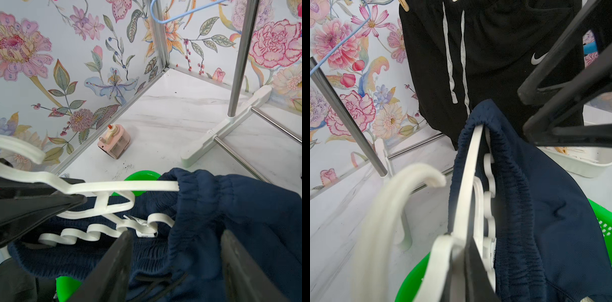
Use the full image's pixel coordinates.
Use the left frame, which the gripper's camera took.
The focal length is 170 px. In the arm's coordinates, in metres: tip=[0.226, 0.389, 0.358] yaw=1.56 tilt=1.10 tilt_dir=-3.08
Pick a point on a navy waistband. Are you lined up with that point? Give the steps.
Navy waistband: pixel (201, 193)
Going straight down, the gripper lands at: (196, 267)
Error right in the picture ≈ 0.016 m
Error up in the picture ≈ 0.031 m
Picture right, in the arm's axes = (cos(yaw), sin(yaw)) = (cos(1.56), sin(1.56)) = (0.011, 1.000)
Picture up, in the arm's axes = (-sin(yaw), cos(yaw)) = (-1.000, 0.011)
Move = error right × picture right + error up × picture up = 0.016 × (0.011, 1.000) + 0.031 × (-1.000, 0.011) = (-0.031, 0.016) m
Goal = tip + move = (0.226, 0.389) + (-0.031, 0.016) = (0.195, 0.405) m
Distance to move = √((-0.031)² + 0.016²) = 0.035 m
Lined up (within 0.02 m)? 0.035 ≥ 0.02, so no
